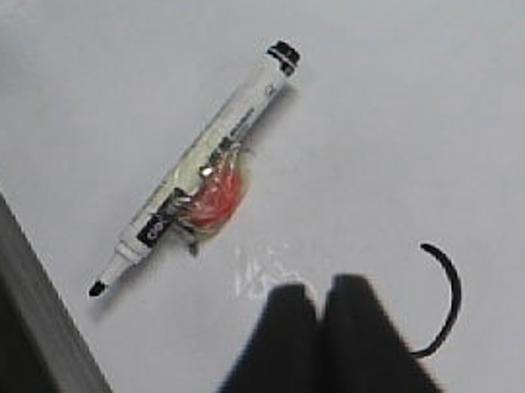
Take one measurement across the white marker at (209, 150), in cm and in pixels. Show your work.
Physical span: about 14.0 cm
Edges: (91, 296), (293, 48)
Span in the image = sqrt((293 - 91)^2 + (296 - 48)^2) = 320 px
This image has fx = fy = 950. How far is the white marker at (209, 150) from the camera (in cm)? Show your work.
Depth = focal length * physical span / span in the image = 950 * 14.0 / 320 = 41.6 cm
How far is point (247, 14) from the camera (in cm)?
48.9
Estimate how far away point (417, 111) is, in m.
0.41
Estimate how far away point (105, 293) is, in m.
0.43
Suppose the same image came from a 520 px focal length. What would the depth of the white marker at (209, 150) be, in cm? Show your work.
Depth = focal length * physical span / span in the image = 520 * 14.0 / 320 = 22.8 cm
